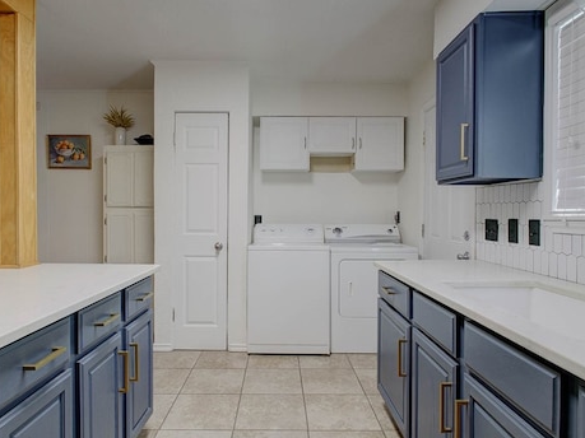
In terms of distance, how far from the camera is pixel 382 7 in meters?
2.24

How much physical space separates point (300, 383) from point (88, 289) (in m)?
1.71

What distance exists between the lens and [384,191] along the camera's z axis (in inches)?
148

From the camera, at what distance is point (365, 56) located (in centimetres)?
294

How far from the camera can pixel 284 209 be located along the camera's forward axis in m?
3.71

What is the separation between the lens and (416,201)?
129 inches

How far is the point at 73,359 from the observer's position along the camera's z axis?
1.20 m

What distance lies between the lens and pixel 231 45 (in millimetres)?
2739

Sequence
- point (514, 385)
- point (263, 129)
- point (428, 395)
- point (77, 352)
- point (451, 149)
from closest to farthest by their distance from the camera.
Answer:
1. point (514, 385)
2. point (77, 352)
3. point (428, 395)
4. point (451, 149)
5. point (263, 129)

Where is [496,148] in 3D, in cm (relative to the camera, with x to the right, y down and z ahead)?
(93, -32, 174)

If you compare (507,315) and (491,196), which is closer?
(507,315)

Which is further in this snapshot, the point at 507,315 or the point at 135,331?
the point at 135,331

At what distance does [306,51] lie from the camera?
285 centimetres

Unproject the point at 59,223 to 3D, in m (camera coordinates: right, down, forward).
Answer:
(-2.43, 0.05, 3.79)

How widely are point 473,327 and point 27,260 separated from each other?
202cm

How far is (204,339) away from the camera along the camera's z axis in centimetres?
314

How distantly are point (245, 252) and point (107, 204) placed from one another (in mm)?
1384

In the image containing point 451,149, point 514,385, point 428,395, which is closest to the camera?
point 514,385

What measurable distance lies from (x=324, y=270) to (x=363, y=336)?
658 mm

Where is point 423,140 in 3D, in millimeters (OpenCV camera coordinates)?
(1091, -654, 3148)

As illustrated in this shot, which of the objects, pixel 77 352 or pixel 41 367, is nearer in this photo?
pixel 41 367

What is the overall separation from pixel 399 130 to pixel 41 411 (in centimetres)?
330

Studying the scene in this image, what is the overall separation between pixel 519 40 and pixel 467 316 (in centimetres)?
135
